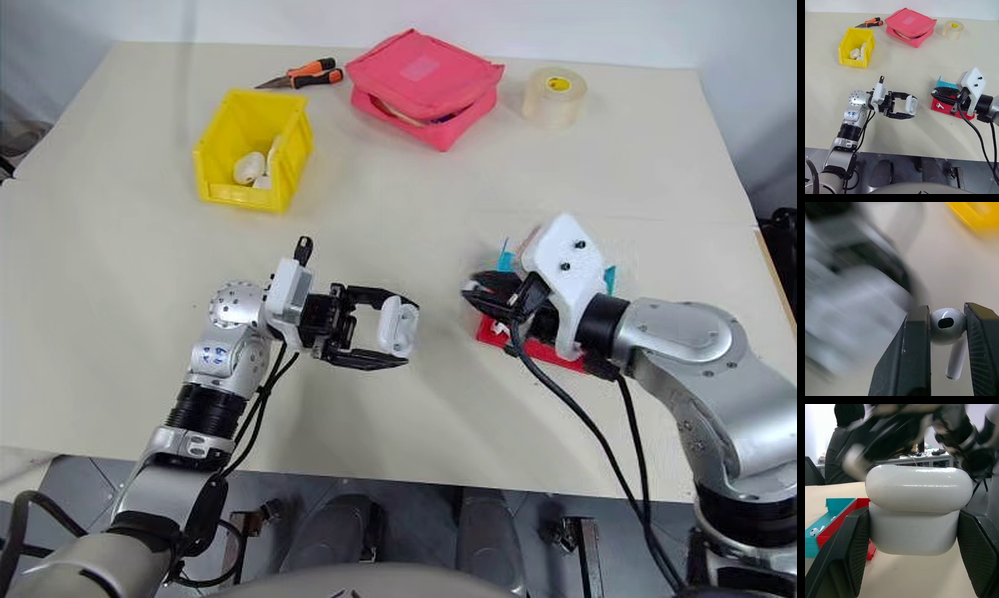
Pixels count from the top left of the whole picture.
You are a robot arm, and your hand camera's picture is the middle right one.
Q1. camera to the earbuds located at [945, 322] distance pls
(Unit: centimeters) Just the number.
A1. 9.4

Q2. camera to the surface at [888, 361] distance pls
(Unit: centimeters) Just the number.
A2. 6.7

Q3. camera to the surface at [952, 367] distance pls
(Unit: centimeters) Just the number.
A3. 10.8

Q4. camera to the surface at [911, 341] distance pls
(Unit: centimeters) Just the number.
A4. 6.9

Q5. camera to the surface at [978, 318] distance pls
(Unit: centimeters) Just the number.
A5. 7.6

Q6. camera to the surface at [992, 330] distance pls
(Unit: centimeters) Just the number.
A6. 6.9

